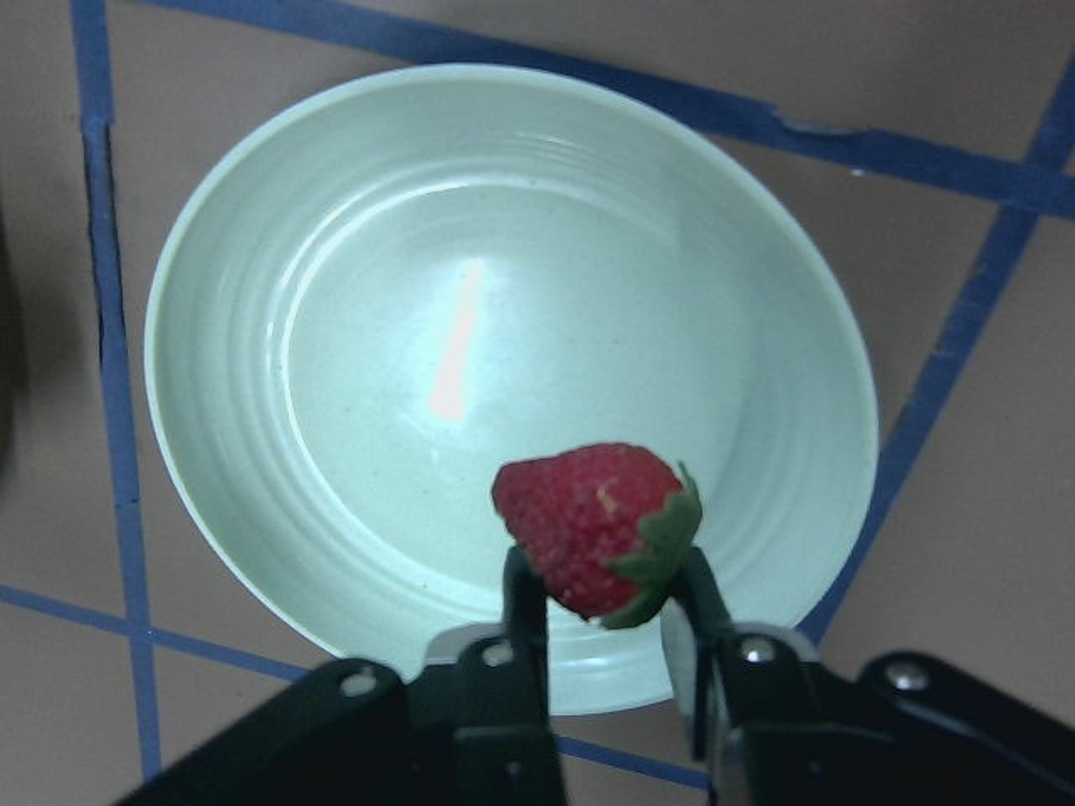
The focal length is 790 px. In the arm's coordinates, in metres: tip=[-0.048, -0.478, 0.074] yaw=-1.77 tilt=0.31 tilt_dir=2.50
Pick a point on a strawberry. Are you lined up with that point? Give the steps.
Strawberry: at (602, 519)
Going straight down, the gripper lands at: (630, 416)
Offset right in the image ≈ 0.000 m
Offset up in the image ≈ 0.026 m (measured in the arm's xy plane; from this camera angle, the point appears below the landing spot)
Image right, in the arm's axes = (cos(yaw), sin(yaw)) = (cos(-1.77), sin(-1.77)) = (-0.198, -0.980)
Image up, in the arm's axes = (-sin(yaw), cos(yaw)) = (0.980, -0.198)
Move = offset right · image right + offset up · image up = 0.000 · (-0.198, -0.980) + 0.026 · (0.980, -0.198) = (0.025, -0.005) m
New position = tip + move = (-0.048, -0.478) + (0.025, -0.005) = (-0.023, -0.483) m
Length of the move = √(0.025² + (-0.005)²) = 0.025 m
Lined up (within 0.02 m)? 0.025 ≥ 0.02, so no
